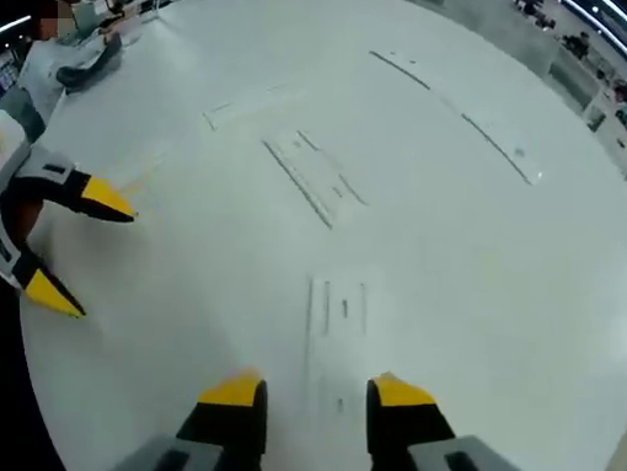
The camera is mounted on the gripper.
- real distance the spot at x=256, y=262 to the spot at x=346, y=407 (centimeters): 10.4
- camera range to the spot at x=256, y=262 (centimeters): 16.1
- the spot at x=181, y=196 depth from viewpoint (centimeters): 18.3
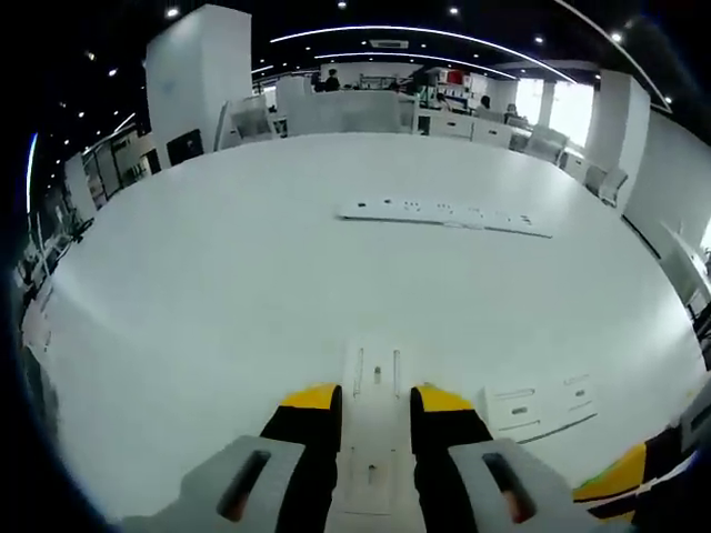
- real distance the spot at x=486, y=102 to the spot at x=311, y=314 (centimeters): 504.3
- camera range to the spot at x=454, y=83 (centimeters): 361.9
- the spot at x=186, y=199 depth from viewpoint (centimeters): 34.4
